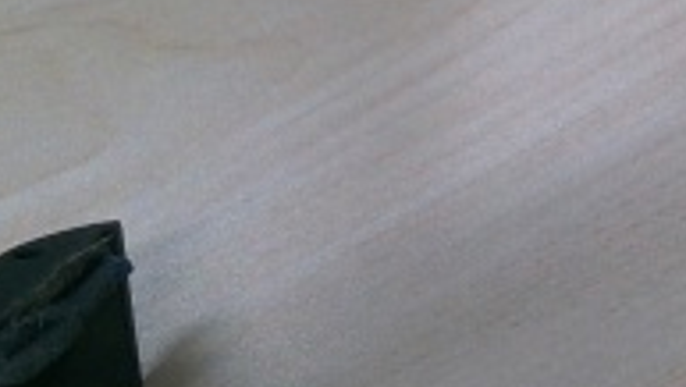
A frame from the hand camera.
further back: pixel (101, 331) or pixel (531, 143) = pixel (531, 143)
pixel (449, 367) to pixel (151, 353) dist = 3.9 cm
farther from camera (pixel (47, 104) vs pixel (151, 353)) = pixel (47, 104)
